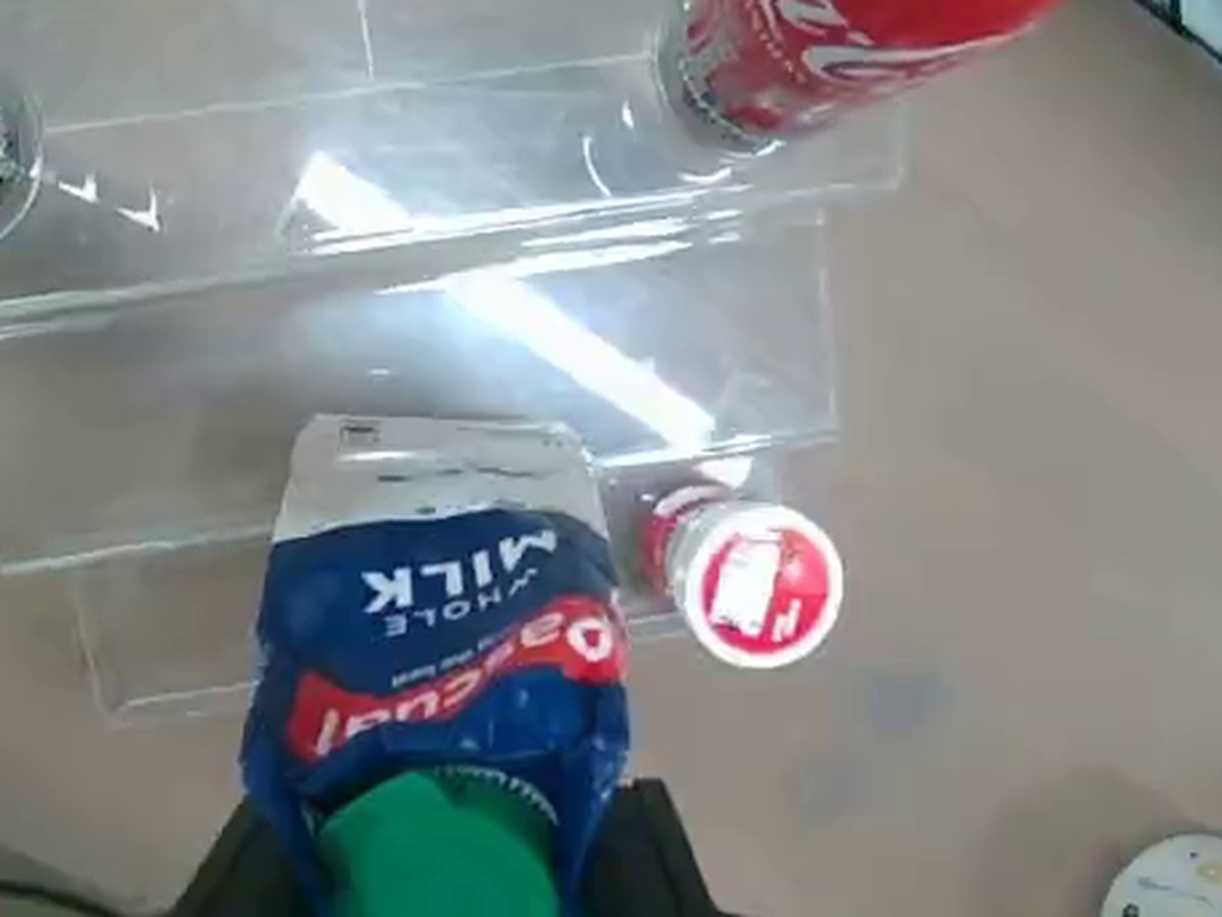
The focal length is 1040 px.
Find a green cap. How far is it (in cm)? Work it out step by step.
Pixel: (434, 856)
Edges: (331, 906), (552, 880)
Apparent size = √((552 − 331)² + (906 − 880)²) = 223 px
Physical size ≈ 2.6 cm
Distance from the camera = focal length × physical size ÷ apparent size = 1040 × 2.6 ÷ 223 = 12.1 cm
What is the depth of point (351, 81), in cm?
26.5
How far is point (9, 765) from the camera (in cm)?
44.2
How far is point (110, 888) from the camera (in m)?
0.457
